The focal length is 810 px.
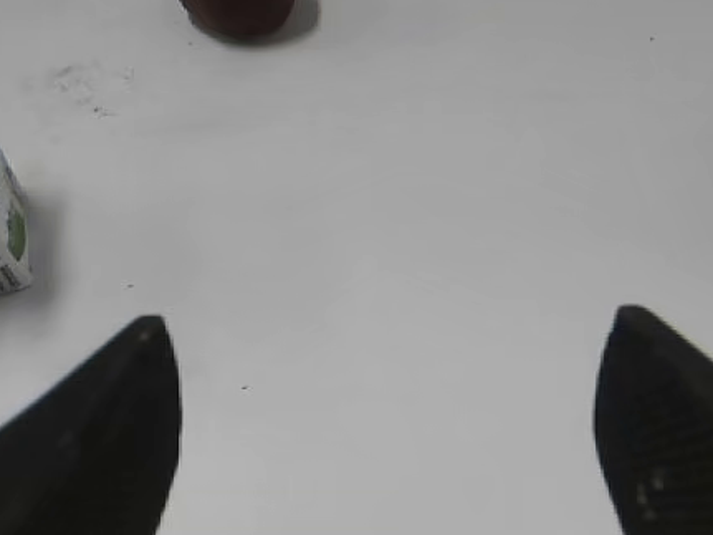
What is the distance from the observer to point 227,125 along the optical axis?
1.370ft

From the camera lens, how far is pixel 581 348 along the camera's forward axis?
1.118 feet

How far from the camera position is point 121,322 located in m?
0.350

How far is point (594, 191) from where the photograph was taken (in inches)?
15.39

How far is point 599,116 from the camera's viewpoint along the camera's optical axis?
0.420m

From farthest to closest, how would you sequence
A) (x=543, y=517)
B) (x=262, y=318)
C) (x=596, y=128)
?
1. (x=596, y=128)
2. (x=262, y=318)
3. (x=543, y=517)

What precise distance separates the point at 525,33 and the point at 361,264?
18.8 centimetres

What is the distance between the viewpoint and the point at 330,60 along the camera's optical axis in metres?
0.446

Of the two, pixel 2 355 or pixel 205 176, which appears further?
pixel 205 176

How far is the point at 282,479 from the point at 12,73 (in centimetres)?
27.1

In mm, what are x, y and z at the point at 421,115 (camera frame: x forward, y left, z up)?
(421, -34, 80)

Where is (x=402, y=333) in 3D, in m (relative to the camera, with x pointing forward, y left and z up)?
(0.346, -0.020, -0.028)

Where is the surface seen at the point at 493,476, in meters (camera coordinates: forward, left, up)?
(0.310, -0.052, -0.078)

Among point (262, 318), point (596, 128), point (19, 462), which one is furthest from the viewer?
point (596, 128)

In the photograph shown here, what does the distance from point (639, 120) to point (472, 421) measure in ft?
0.647

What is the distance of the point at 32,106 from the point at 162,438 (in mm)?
356

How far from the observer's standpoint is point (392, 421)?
32.3 centimetres

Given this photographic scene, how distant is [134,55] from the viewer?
0.447 metres

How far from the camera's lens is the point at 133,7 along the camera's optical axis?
0.471 metres

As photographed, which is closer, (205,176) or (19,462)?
(19,462)

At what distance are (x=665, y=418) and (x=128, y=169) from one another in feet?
1.127

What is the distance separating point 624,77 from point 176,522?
1.045ft
